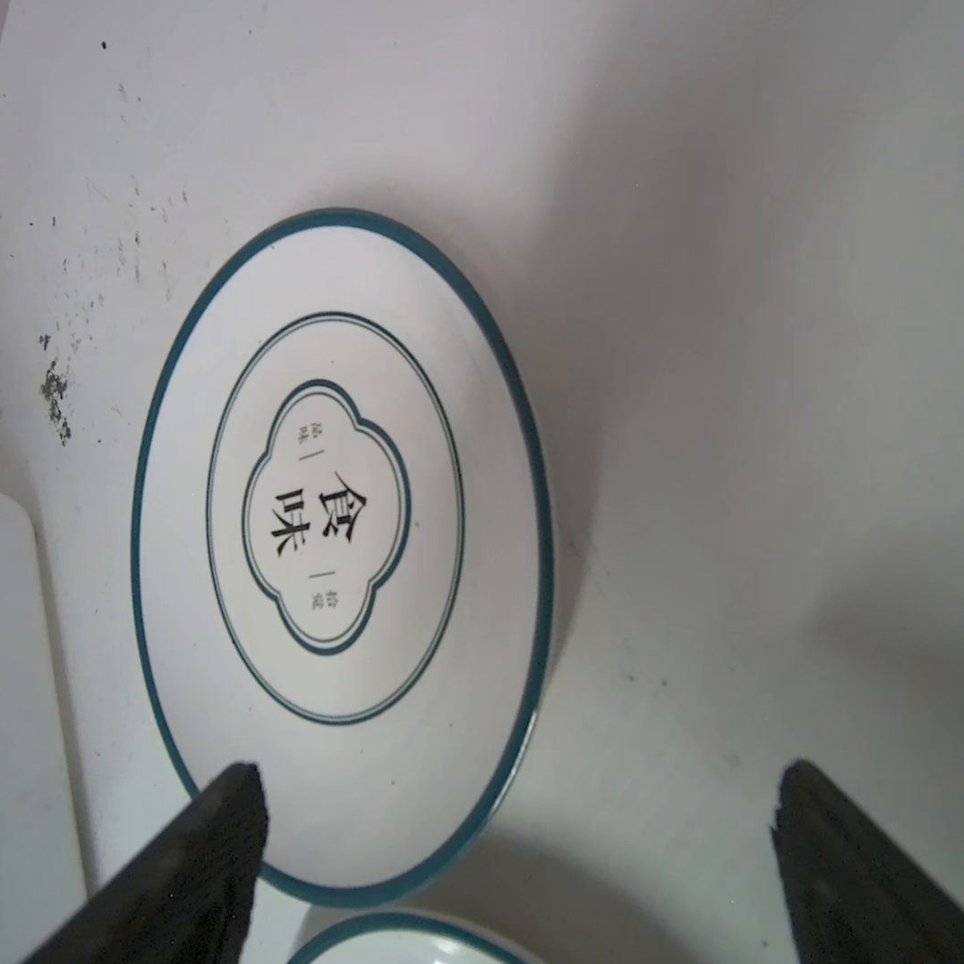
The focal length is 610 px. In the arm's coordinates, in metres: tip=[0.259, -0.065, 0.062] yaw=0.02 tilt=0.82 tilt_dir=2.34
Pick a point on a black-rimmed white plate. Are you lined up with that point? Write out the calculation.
Black-rimmed white plate: at (346, 538)
Going straight down, the gripper lands at: (646, 708)
Error right in the picture ≈ -0.094 m
Error up in the picture ≈ 0.033 m
Picture right, in the arm's axes = (cos(yaw), sin(yaw)) = (cos(0.02), sin(0.02)) = (1.000, 0.020)
Picture up, in the arm's axes = (-sin(yaw), cos(yaw)) = (-0.020, 1.000)
Move = error right · picture right + error up · picture up = -0.094 · (1.000, 0.020) + 0.033 · (-0.020, 1.000) = (-0.095, 0.031) m
Target = tip + move = (0.259, -0.065) + (-0.095, 0.031) = (0.164, -0.034) m
Length of the move = √((-0.095)² + 0.031²) = 0.100 m
Lined up (within 0.02 m)? 0.100 ≥ 0.02, so no
